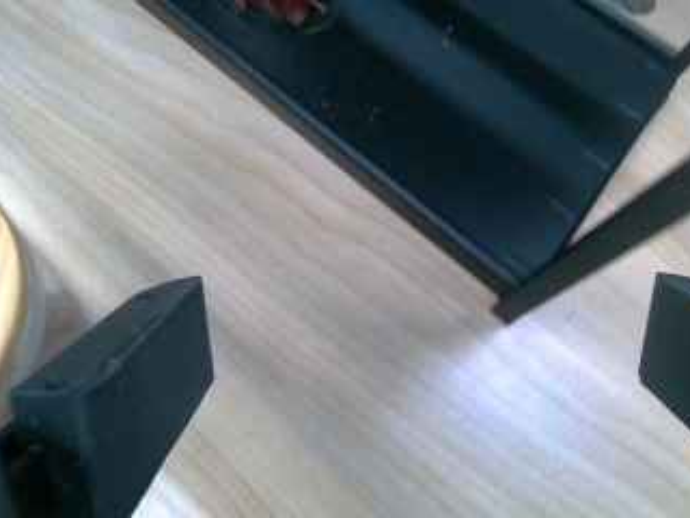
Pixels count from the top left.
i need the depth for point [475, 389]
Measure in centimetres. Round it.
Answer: That's 18 cm.
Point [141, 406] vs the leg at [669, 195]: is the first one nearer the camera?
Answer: yes
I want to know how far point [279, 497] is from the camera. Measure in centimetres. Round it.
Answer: It's roughly 15 cm from the lens.
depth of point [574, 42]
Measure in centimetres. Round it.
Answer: I'd estimate 25 cm.
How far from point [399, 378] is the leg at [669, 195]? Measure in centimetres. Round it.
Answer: Best guess: 11 cm.
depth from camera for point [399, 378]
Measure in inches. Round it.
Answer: I'd say 7 in.
